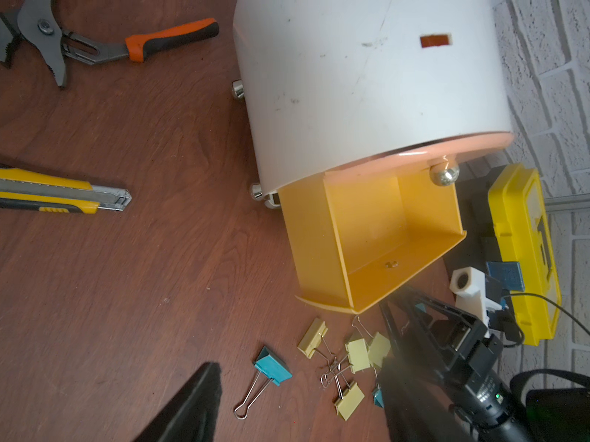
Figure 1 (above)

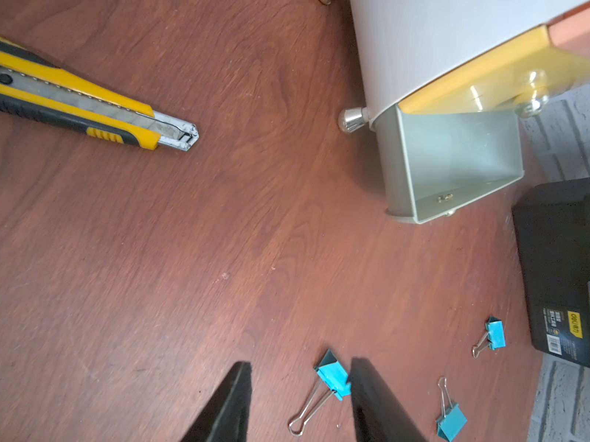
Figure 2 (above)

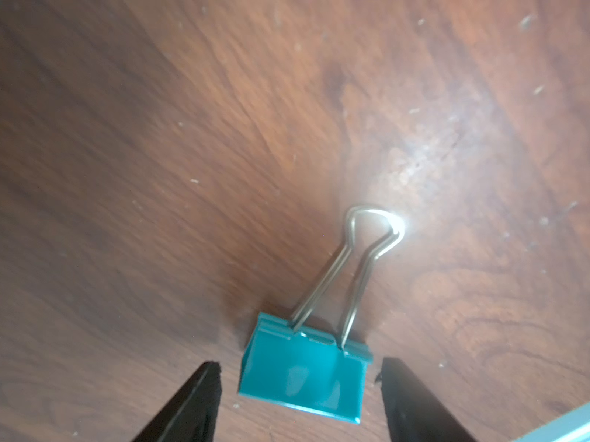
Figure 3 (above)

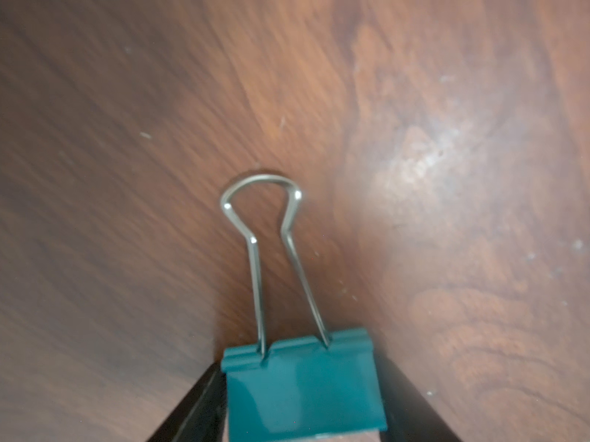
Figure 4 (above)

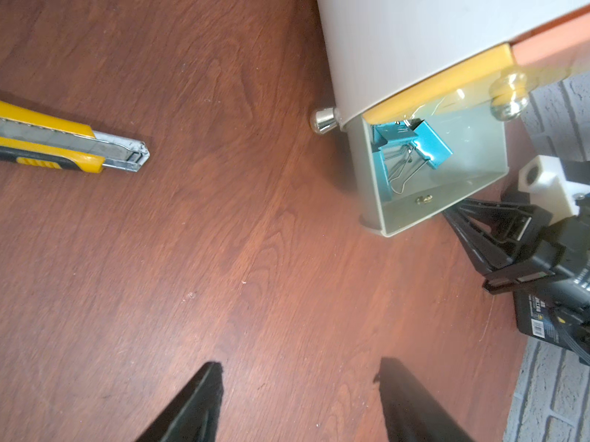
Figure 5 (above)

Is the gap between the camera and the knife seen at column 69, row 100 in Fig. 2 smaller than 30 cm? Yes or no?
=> yes
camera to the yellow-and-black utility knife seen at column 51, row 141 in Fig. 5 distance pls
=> 15.3 cm
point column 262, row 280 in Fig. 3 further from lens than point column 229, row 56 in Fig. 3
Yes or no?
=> yes
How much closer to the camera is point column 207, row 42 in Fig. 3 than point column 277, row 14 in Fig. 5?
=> 16.3 cm
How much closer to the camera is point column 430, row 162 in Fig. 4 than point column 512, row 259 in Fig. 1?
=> 42.3 cm
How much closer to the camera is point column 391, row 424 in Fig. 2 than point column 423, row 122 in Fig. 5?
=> 23.0 cm
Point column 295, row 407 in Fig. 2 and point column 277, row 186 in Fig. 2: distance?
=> 20.8 cm
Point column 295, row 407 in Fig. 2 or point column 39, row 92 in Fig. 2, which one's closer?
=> point column 39, row 92 in Fig. 2
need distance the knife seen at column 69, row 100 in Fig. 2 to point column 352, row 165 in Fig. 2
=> 23.9 cm
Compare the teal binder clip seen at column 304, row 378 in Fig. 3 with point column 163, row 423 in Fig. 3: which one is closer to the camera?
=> point column 163, row 423 in Fig. 3
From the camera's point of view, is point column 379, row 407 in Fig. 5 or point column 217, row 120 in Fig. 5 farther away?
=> point column 379, row 407 in Fig. 5
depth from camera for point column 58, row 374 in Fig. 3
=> 12.0 cm
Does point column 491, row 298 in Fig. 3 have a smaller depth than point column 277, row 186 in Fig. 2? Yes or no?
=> yes
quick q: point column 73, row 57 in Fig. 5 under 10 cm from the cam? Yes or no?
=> no
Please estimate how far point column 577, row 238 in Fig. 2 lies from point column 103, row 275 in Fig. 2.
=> 66.0 cm
